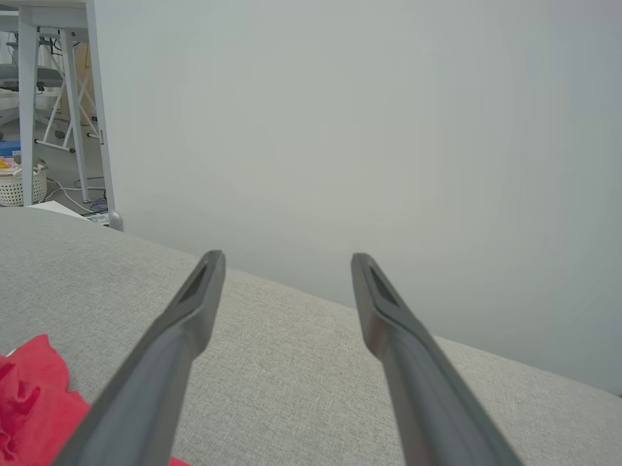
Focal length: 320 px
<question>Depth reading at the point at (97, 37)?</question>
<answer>Around 63.5 centimetres.</answer>
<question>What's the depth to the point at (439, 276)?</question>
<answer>Around 59.4 centimetres.</answer>
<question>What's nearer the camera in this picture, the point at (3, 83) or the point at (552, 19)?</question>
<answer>The point at (552, 19).</answer>
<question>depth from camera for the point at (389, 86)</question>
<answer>Around 50.5 centimetres.</answer>
